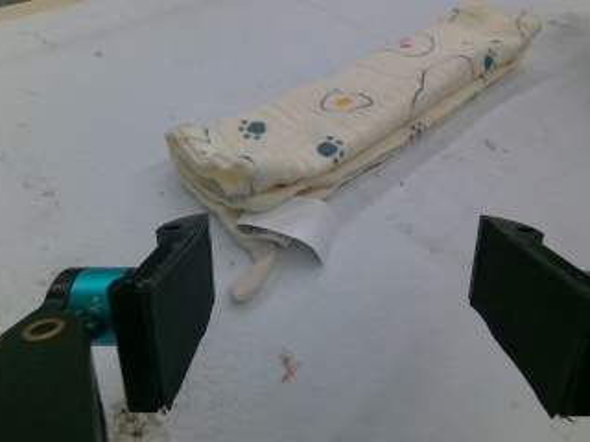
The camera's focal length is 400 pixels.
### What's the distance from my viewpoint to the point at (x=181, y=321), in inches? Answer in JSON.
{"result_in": 3.2}

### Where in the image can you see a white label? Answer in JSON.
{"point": [305, 227]}

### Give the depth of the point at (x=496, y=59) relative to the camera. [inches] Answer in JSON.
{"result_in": 10.9}

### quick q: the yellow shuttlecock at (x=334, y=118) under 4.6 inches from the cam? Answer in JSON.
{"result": null}

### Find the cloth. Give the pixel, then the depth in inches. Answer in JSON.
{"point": [347, 111], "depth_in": 8.7}

